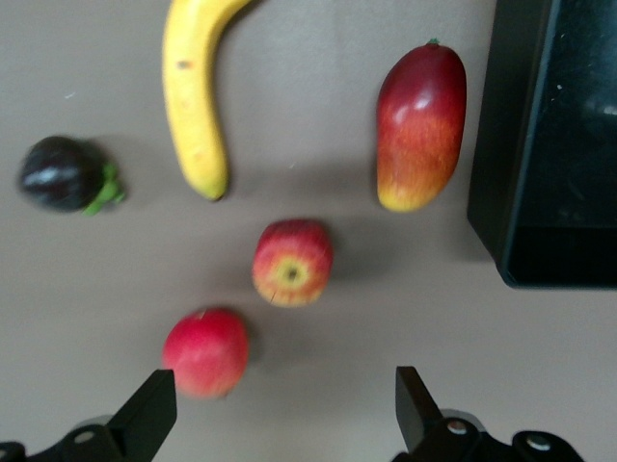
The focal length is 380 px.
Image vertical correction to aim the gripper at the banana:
up
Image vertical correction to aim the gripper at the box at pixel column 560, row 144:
up
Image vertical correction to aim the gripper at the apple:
up
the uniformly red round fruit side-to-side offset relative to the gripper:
left 0.08 meters
